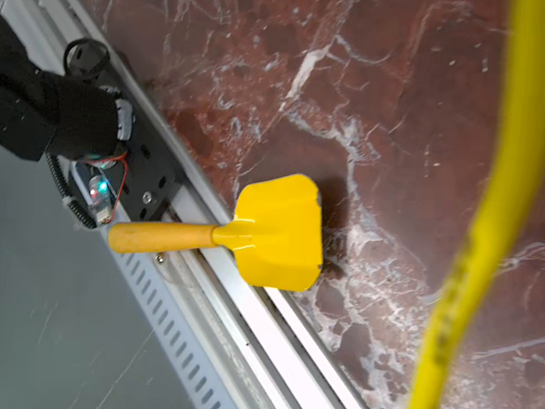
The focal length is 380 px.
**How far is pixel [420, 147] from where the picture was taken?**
Approximately 22.5 centimetres.

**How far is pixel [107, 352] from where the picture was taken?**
Approximately 39.6 centimetres.

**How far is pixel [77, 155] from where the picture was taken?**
Approximately 36.4 centimetres.

